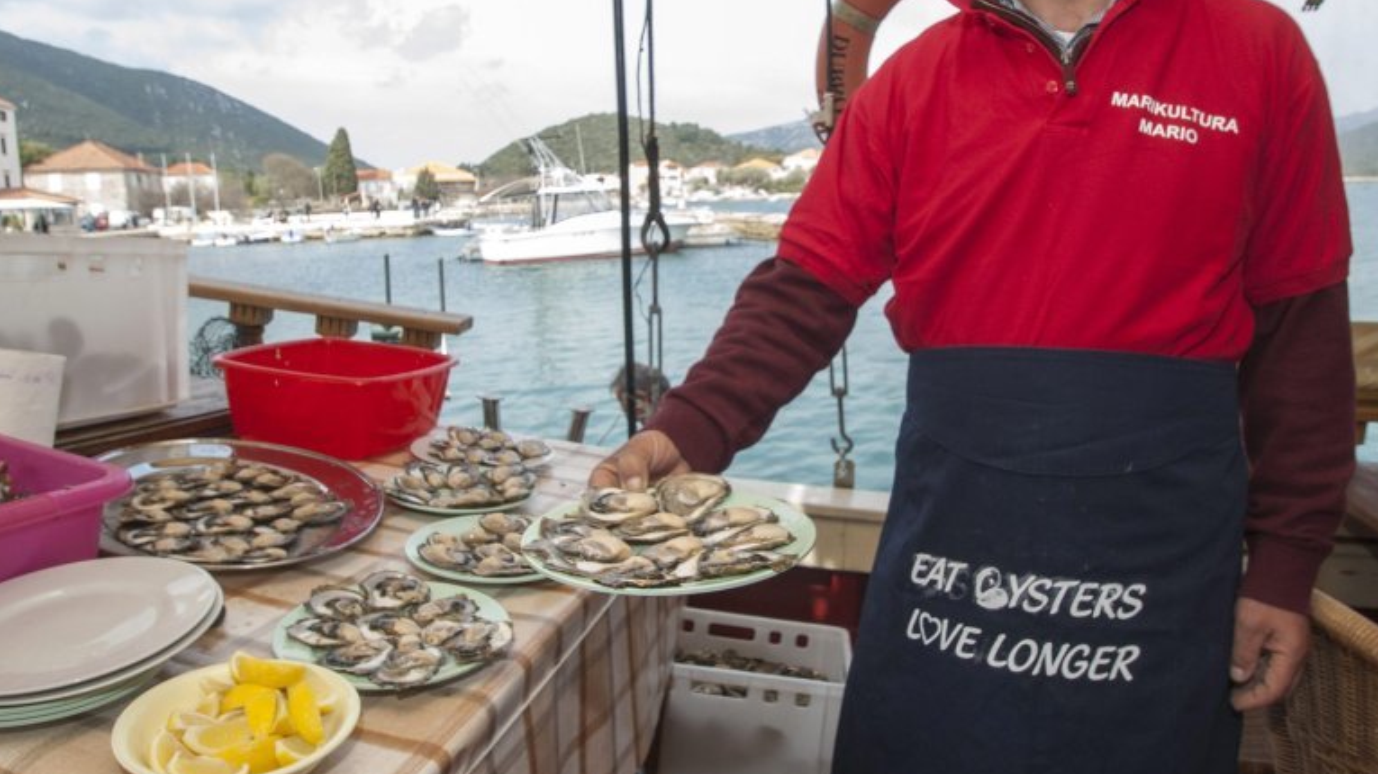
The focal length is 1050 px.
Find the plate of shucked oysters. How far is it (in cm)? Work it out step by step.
Location: (669, 539)
Opposite edges: (521, 546), (813, 531)
Apparent size = √((813 − 521)² + (546 − 531)²) = 292 px
Physical size ≈ 26.3 cm
Depth = focal length × physical size ÷ apparent size = 1050 × 26.3 ÷ 292 = 94.6 cm
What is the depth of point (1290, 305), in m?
0.974
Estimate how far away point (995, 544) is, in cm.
95.0
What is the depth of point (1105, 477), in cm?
92.8
